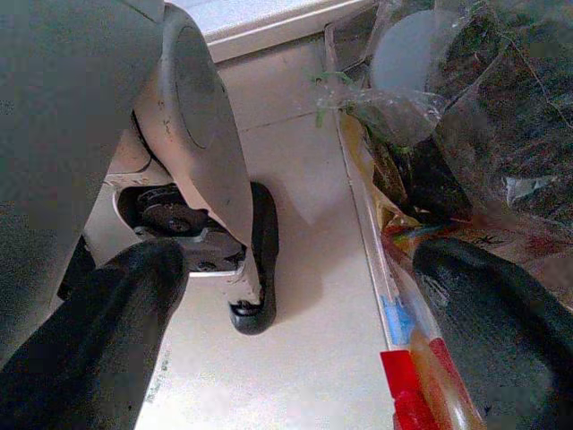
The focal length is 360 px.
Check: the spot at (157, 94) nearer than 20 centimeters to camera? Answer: Yep.
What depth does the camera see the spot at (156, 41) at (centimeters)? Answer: 13.9 centimeters.
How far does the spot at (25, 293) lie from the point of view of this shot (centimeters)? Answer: 8.2 centimeters.
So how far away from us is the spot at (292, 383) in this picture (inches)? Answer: 21.1 inches.
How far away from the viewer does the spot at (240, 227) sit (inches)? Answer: 9.7 inches.
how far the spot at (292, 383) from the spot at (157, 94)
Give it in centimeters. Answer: 49.9 centimeters.
